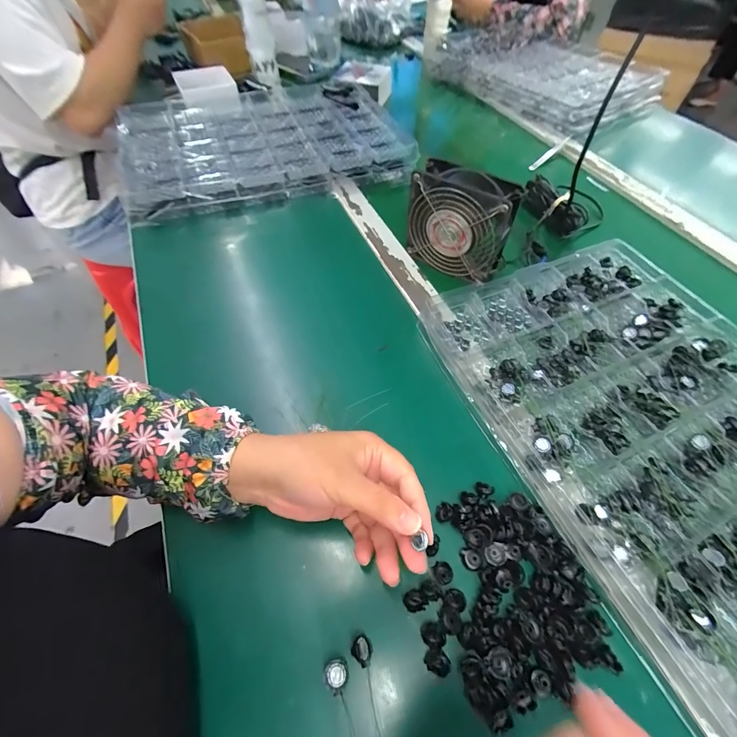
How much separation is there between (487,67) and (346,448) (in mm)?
1005

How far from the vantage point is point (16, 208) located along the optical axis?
0.892m

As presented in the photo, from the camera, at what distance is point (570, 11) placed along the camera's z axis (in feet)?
3.158

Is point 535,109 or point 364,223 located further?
point 535,109

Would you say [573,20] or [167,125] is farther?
[573,20]

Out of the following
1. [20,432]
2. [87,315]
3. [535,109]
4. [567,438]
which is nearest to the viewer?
[20,432]

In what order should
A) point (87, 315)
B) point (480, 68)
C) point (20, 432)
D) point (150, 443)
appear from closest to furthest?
1. point (20, 432)
2. point (150, 443)
3. point (480, 68)
4. point (87, 315)

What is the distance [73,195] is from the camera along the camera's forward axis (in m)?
0.799

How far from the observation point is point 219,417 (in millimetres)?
253

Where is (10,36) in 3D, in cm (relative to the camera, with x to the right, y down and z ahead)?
(-57.2, -53.1, 55.3)

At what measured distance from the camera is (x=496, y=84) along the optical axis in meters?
0.784

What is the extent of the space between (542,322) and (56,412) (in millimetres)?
442

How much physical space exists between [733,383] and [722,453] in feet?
0.328

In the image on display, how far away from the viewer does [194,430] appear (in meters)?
0.245

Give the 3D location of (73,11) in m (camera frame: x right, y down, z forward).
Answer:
(-0.561, -0.678, 0.658)

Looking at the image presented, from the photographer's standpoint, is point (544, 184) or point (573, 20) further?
point (573, 20)

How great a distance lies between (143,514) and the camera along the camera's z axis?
46.6 cm

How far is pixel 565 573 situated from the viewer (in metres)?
0.259

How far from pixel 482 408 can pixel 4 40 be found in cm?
92.1

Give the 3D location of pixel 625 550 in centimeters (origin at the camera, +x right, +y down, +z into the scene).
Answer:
(19.8, 14.1, 26.7)

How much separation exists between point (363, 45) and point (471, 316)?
1.105m

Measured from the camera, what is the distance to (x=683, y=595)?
243mm

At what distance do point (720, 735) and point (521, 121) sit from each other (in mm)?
943
